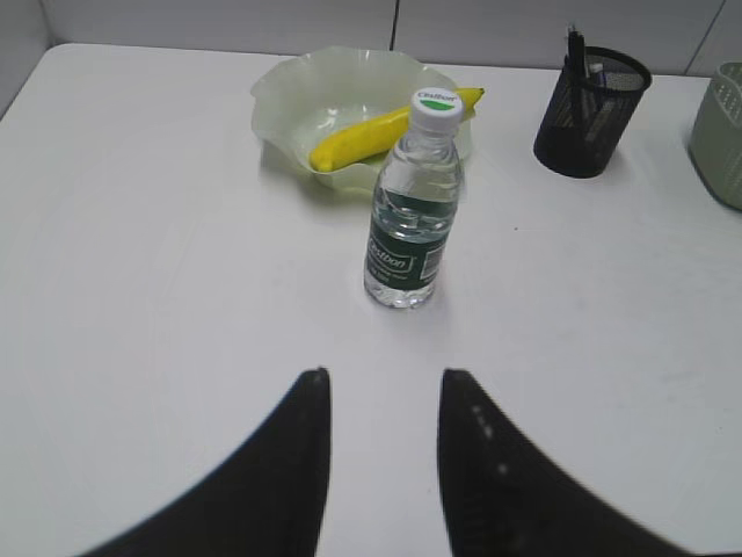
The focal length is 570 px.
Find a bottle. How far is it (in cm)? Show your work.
Pixel: (421, 179)
Edge pixels: (375, 188), (456, 207)
Size in pixels = √((456 - 375)² + (207 - 188)²) = 83 px
Real size ≈ 5.6 cm
Depth = focal length × real size / size in pixels = 570 × 5.6 / 83 = 38.5 cm
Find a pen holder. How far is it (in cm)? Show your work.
Pixel: (591, 109)
Edge pixels: (558, 172), (618, 52)
Size in pixels = √((618 - 558)² + (172 - 52)²) = 134 px
Real size ≈ 12.9 cm
Depth = focal length × real size / size in pixels = 570 × 12.9 / 134 = 54.9 cm
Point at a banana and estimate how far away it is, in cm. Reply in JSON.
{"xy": [375, 136], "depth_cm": 54.5}
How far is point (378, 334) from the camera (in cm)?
42.6
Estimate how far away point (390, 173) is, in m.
0.36
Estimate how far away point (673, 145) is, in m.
0.64
